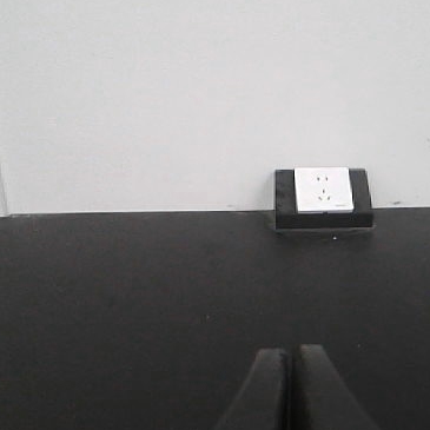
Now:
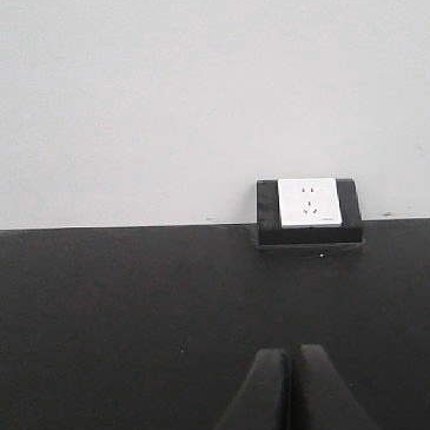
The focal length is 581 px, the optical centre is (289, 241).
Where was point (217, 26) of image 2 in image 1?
[239, 25]
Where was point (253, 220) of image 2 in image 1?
[271, 207]
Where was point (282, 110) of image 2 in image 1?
[298, 103]
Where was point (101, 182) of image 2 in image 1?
[131, 170]
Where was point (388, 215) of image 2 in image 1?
[397, 203]
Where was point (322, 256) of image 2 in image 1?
[334, 239]
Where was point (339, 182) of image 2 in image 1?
[352, 171]
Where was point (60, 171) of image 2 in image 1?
[94, 159]
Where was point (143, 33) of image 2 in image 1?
[171, 32]
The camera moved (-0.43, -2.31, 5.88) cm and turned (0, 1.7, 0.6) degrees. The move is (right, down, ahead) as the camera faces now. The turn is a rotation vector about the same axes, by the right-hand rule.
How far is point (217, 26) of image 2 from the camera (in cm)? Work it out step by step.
Same point in image 1: (239, 25)
Lens distortion: small
Corrected for the turn = (239, 25) rotated by (0, -1.7, -0.6) degrees = (219, 25)
Parallax in x = 219 - 217 = 2 px, too small to triangulate
Estimated depth ≈ 77.5 cm
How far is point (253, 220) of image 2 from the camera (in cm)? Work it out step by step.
Same point in image 1: (271, 207)
Lens distortion: small
Corrected for the turn = (271, 207) rotated by (0, -1.7, -0.6) degrees = (253, 207)
Parallax in y = 207 - 220 = -13 px
Pixels from centre = 207 - 241 = -34 px
Depth = (focal length · move down - pixels from centre · move ahead) / parallax = (581 · (-2.31) - (-34) · 5.88) / (-13) = (-1342.11 - (-199.92)) / (-13) = -1142.19 / (-13) = 87.9 cm
